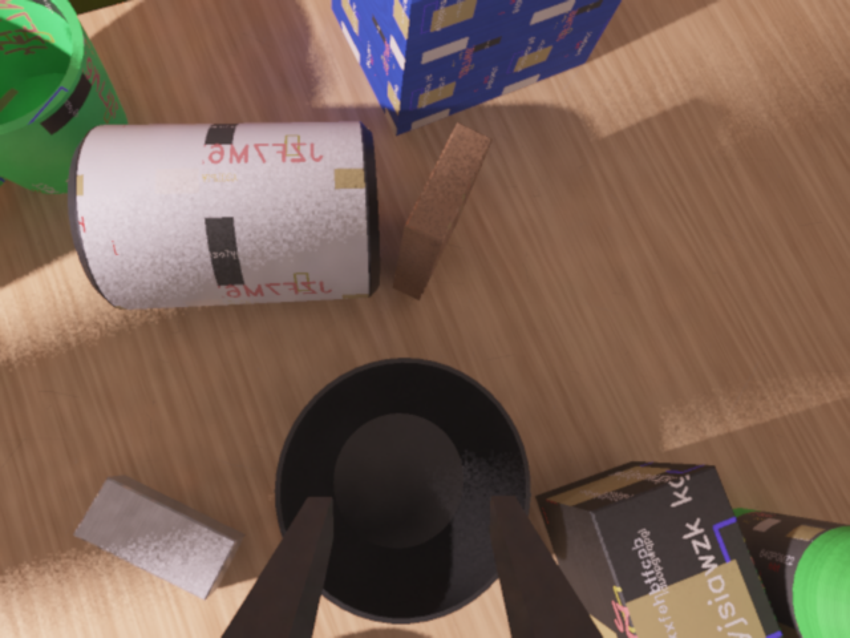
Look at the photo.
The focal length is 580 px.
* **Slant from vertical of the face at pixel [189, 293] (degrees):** 15
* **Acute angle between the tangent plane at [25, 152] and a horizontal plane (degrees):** 85
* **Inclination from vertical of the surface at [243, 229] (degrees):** 60
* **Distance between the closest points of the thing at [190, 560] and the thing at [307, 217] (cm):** 6.8
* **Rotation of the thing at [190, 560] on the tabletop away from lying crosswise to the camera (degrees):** 26
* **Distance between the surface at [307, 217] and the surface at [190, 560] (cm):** 14.4
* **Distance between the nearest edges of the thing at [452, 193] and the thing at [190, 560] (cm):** 12.9
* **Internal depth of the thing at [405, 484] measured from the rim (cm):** 3.8
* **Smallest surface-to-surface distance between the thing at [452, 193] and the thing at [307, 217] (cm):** 0.8
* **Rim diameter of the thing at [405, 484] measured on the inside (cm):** 9.3
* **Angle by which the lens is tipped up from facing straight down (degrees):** 14
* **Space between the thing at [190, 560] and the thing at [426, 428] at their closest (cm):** 2.6
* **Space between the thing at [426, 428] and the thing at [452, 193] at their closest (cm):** 3.5
